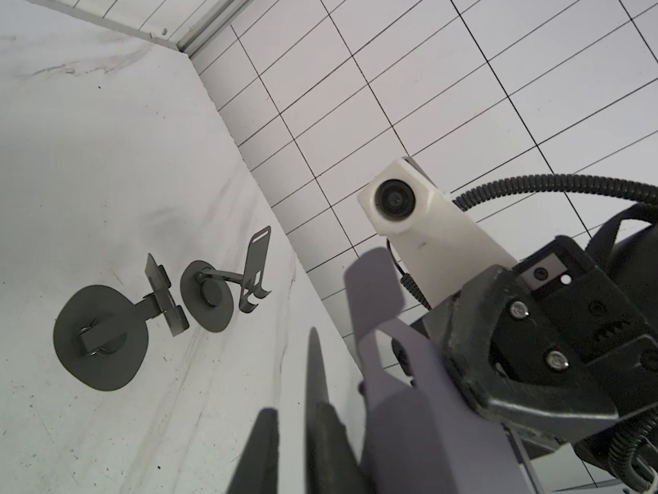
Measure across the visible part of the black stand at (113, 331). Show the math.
Actual span ≈ 10.2 cm
Edge pixels: (59, 359), (173, 301)
Span in pixels = sqrt((173 - 59)^2 + (359 - 301)^2) = 128 px
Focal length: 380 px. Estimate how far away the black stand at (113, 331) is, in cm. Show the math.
Distance = focal length * actual span / span in pixels = 380 * 10.2 / 128 = 30.3 cm
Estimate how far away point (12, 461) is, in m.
0.24
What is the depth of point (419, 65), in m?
0.63
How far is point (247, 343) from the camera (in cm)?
48.9
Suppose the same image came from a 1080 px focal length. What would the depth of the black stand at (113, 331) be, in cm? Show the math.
Distance = focal length * actual span / span in pixels = 1080 * 10.2 / 128 = 86.1 cm
